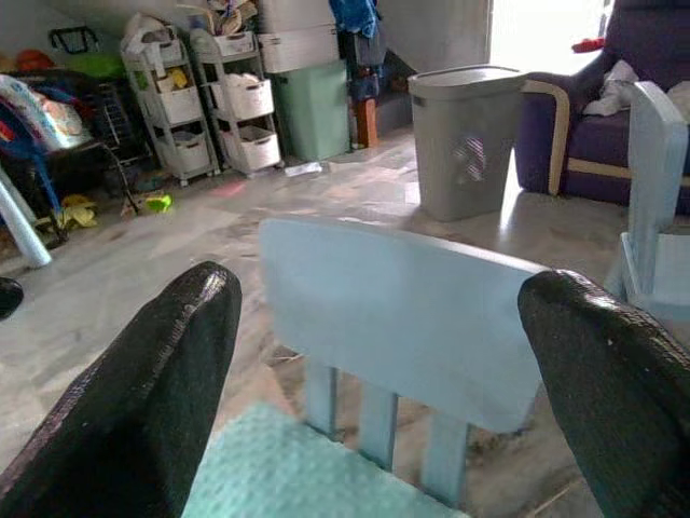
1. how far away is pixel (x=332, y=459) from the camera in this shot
Estimated at 559mm.
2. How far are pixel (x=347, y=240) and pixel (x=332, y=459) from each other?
Just about 286mm.
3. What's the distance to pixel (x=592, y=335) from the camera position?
About 75mm.
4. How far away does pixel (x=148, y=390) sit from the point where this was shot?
It's roughly 61mm from the lens.
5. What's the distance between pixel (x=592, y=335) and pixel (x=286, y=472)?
About 550mm, straight-line.
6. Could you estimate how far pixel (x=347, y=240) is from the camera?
It's 484mm away.
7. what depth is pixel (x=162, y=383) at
Estimated at 64mm.
